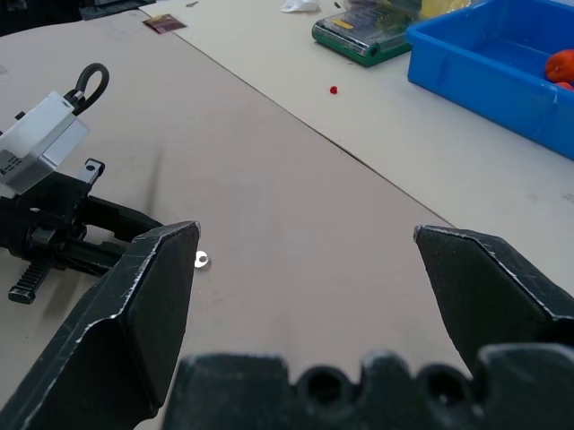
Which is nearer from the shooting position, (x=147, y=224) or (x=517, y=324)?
(x=517, y=324)

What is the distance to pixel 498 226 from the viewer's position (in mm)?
286

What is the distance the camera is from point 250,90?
0.419 meters

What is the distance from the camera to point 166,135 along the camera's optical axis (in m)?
0.353

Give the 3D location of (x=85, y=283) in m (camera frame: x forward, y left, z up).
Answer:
(0.240, 0.136, -0.048)

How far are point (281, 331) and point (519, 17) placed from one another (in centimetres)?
53.2

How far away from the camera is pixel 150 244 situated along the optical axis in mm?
75

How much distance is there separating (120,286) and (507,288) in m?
0.071

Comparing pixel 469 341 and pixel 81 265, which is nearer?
pixel 469 341

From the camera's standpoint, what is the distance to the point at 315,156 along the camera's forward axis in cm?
34.3

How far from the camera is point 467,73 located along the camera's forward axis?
366 mm

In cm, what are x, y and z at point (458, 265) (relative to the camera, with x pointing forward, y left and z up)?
(8.1, -4.0, -1.2)

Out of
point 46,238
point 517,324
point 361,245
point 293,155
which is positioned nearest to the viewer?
point 517,324

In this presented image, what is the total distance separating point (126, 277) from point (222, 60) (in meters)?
0.462

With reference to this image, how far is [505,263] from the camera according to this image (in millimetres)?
68

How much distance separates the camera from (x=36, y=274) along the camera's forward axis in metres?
0.214

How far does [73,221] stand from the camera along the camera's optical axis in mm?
226

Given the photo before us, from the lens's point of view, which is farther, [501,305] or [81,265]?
[81,265]

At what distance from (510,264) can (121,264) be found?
76 millimetres

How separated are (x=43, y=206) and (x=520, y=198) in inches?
14.56

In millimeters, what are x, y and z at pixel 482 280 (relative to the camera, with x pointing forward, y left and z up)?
(72, -41, -14)

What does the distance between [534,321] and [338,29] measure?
0.497m

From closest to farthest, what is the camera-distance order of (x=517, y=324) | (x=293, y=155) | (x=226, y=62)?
(x=517, y=324), (x=293, y=155), (x=226, y=62)
